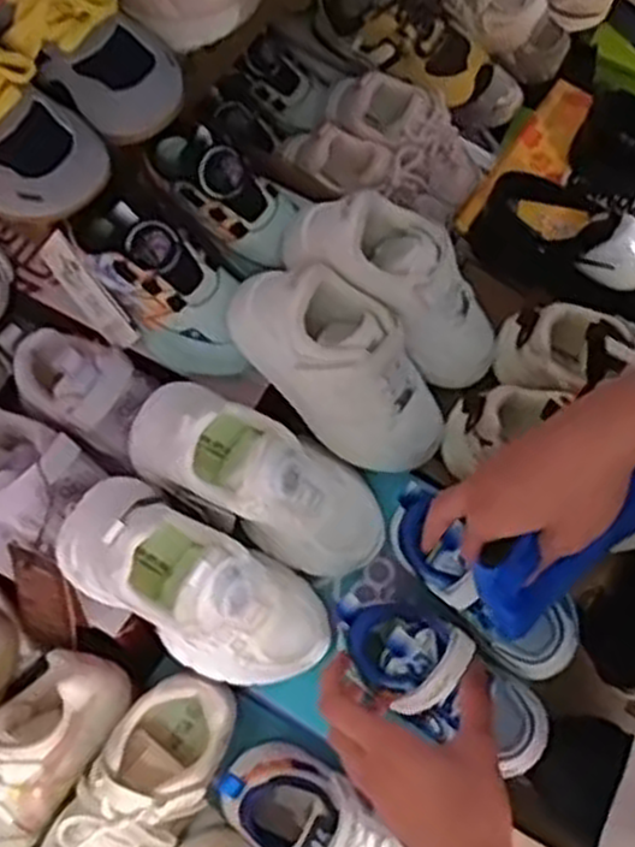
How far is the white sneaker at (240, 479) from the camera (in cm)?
63.8
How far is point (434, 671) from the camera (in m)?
0.607
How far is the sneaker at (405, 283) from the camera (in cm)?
68.1
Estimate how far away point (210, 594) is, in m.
0.572
